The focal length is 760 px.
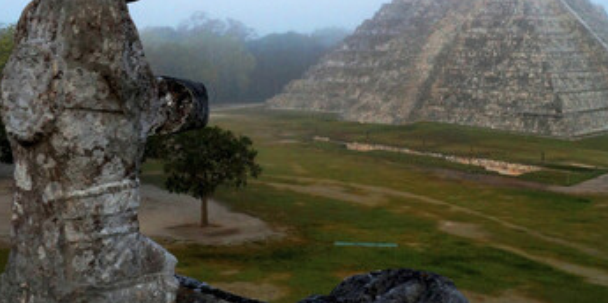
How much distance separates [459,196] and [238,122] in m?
27.9

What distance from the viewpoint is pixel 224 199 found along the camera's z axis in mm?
22934

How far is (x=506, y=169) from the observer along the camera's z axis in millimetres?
30374

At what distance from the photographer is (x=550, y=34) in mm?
53472

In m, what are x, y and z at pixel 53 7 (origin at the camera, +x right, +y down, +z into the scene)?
(-1.09, -0.63, 3.25)

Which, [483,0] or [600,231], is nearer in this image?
[600,231]

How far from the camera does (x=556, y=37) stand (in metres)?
53.6

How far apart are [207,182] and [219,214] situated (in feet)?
6.28

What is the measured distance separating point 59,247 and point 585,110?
4655cm

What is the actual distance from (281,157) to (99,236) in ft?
96.4

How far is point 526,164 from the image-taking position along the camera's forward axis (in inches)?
1234

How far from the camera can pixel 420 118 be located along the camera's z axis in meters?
50.5

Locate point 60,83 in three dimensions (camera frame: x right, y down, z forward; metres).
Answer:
(-1.04, -0.29, 3.20)

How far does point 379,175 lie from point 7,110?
25403 mm

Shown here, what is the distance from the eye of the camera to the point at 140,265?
11.4 feet

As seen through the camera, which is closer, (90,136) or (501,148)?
(90,136)

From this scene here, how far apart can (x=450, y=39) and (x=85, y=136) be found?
56967 millimetres

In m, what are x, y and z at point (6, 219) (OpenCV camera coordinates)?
(-7.98, 1.82, 19.97)

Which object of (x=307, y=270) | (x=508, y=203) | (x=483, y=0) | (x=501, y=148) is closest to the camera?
(x=307, y=270)

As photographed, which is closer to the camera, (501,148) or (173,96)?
(173,96)

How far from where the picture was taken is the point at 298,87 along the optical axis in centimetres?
6331

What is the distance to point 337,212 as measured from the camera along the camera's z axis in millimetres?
21445

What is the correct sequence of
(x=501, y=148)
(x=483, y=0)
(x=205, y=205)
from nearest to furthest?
(x=205, y=205), (x=501, y=148), (x=483, y=0)
